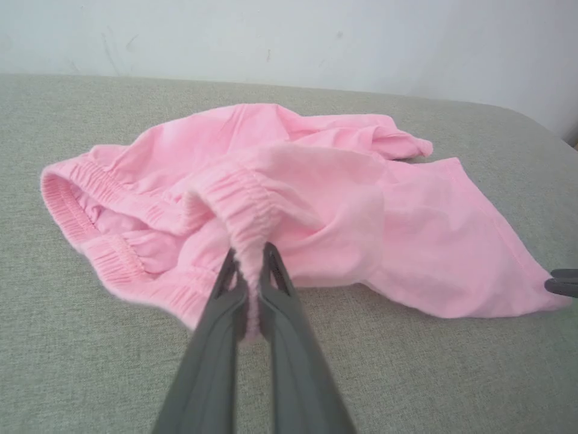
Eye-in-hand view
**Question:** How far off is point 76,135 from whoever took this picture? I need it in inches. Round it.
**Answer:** About 10 inches

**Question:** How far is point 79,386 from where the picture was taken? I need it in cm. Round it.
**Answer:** About 14 centimetres

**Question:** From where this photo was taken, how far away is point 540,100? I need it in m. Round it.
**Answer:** About 0.82 metres

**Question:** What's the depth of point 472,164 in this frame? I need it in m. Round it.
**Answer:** About 0.37 metres

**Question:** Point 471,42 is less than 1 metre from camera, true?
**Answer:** Yes

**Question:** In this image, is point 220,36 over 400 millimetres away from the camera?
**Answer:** Yes

